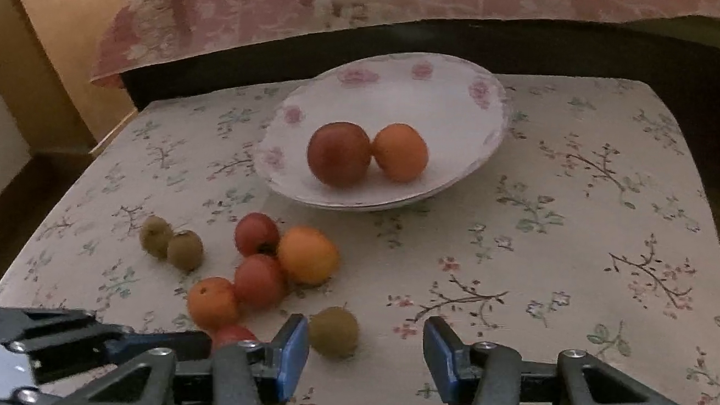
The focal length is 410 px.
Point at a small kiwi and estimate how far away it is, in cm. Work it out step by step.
Location: (335, 332)
Endpoints: (332, 306), (335, 359)
Size in pixels = √((335 − 332)² + (359 − 306)²) = 53 px
Actual size ≈ 2.6 cm
Distance = focal length × actual size ÷ size in pixels = 410 × 2.6 ÷ 53 = 20.1 cm
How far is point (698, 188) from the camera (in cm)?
20.3
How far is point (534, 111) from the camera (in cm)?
28.7
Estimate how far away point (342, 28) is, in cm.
34.4
